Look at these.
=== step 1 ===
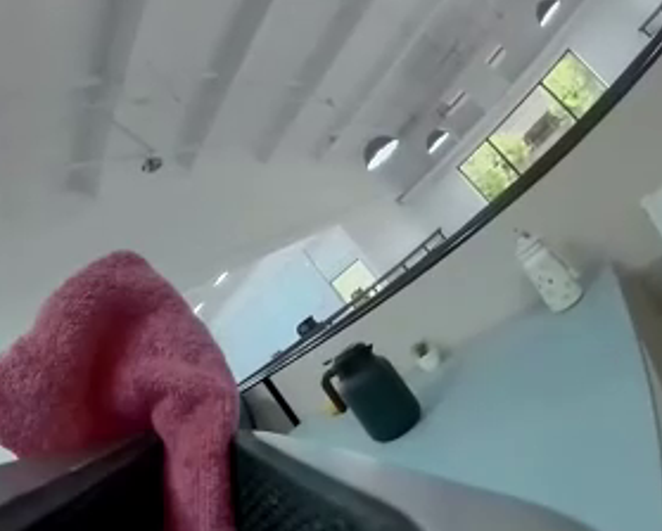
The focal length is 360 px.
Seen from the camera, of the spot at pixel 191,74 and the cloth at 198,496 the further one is the spot at pixel 191,74.
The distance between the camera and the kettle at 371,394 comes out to 2.6 feet.
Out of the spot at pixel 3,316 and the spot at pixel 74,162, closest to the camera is the spot at pixel 3,316.
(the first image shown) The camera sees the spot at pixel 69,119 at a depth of 7.7 feet.
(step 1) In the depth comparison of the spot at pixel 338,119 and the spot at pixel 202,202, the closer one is the spot at pixel 202,202.
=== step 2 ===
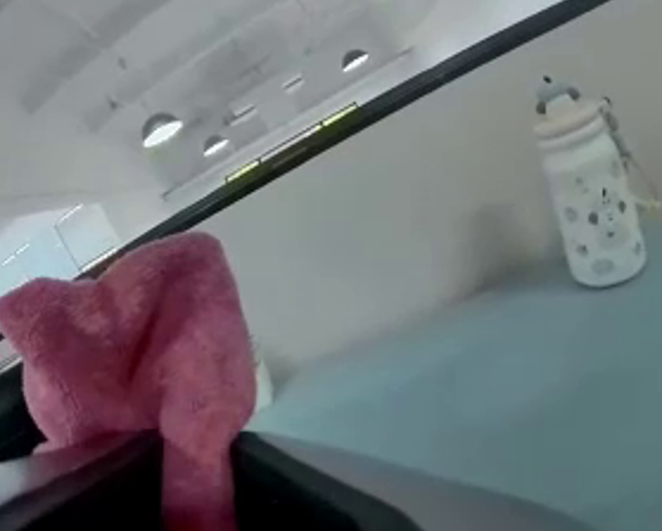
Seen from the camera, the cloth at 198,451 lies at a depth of 0.3 feet.
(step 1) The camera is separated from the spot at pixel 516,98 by 19.2 feet.
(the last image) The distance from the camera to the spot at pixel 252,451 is 0.3 feet.
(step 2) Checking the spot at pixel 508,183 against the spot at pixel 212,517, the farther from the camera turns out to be the spot at pixel 508,183.
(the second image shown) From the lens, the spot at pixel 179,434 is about 0.3 feet away.
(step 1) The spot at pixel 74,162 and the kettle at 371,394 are 11.2 feet apart.
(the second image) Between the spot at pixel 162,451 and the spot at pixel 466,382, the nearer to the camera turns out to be the spot at pixel 162,451.
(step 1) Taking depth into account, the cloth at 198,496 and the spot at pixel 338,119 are 20.1 feet apart.
